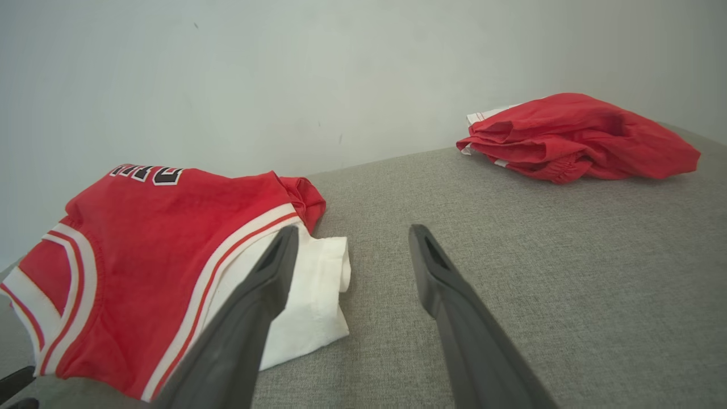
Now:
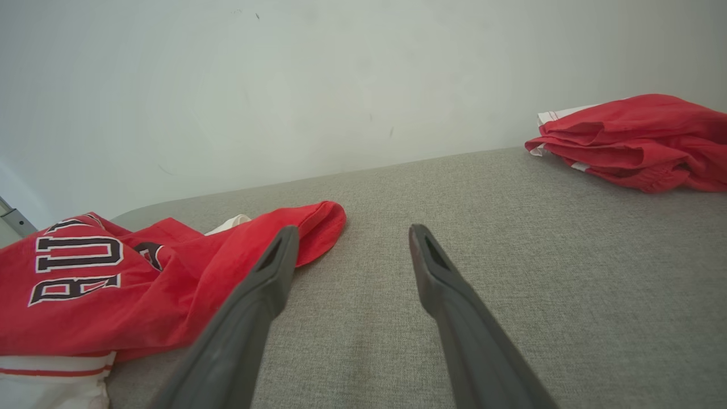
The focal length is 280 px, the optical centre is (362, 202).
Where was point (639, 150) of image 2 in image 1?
[543, 145]
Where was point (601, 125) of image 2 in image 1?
[511, 124]
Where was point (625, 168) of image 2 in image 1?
[535, 163]
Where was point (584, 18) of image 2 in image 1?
[509, 24]
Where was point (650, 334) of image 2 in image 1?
[547, 314]
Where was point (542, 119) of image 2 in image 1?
[470, 120]
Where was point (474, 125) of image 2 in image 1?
[418, 127]
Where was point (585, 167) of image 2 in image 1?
[505, 163]
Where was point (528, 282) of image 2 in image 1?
hidden
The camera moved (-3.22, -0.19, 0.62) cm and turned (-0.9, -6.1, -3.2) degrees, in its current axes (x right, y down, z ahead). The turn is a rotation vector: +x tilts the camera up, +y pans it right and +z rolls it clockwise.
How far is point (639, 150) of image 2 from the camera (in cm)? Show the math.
Same point in image 1: (543, 145)
Lens distortion: too large to triangulate
Depth ≈ 18.8 cm
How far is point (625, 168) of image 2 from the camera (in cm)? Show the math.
Same point in image 1: (535, 163)
Lens distortion: too large to triangulate
Depth ≈ 20.6 cm
